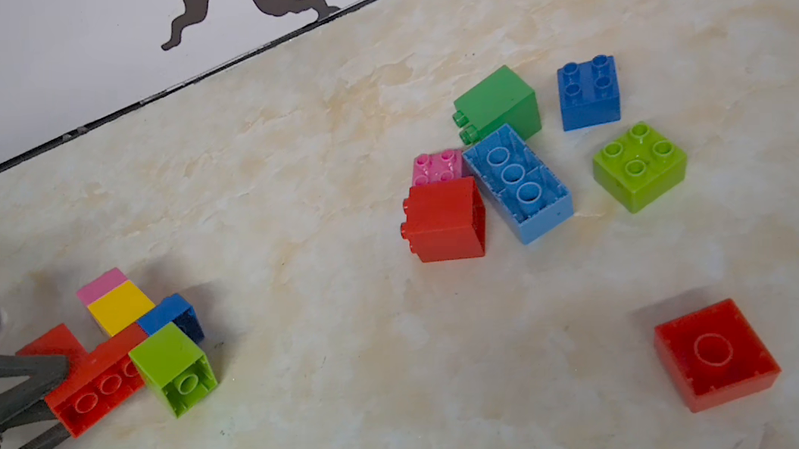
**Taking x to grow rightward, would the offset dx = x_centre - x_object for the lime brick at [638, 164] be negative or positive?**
negative

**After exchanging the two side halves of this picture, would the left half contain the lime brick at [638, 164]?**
yes

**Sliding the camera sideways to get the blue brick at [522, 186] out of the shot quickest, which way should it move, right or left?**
left

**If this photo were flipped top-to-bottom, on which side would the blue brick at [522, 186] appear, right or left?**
right

